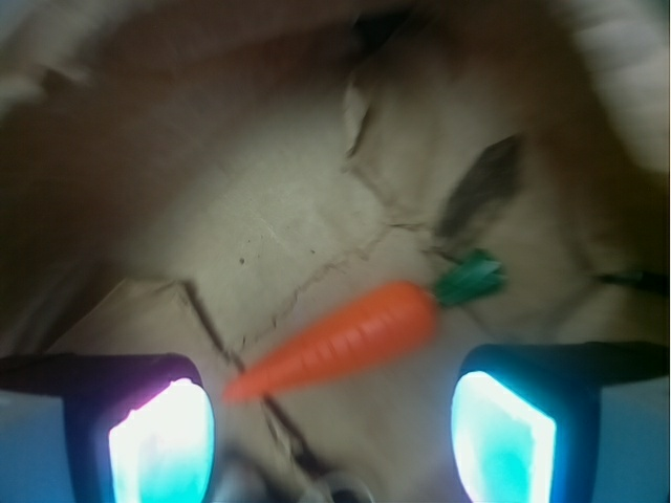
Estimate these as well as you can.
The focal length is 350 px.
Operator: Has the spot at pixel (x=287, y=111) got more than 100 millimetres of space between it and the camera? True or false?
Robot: true
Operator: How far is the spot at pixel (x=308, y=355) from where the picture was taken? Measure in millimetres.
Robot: approximately 140 millimetres
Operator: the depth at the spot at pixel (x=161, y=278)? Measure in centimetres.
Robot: approximately 15.5 centimetres
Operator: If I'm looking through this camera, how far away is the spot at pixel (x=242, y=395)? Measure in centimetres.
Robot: approximately 14.6 centimetres
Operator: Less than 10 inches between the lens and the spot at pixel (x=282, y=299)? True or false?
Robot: true
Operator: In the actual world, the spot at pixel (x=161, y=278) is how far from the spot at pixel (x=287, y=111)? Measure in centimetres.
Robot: approximately 9.6 centimetres
